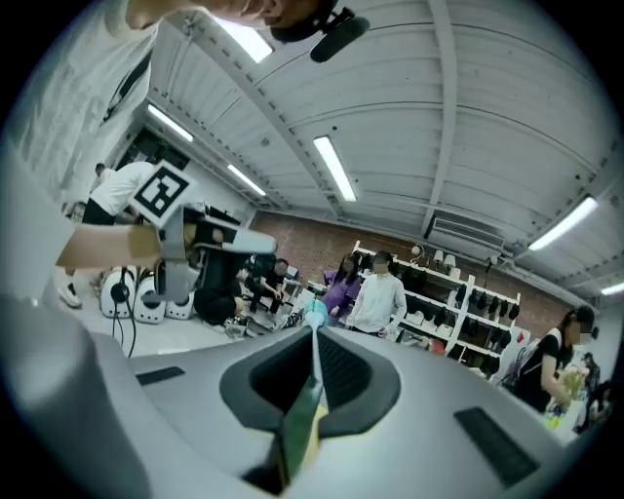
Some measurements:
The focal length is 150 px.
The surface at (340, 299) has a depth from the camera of 1.85m.
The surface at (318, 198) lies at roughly 3.66m from the camera.
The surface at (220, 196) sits 4.34m from the camera.
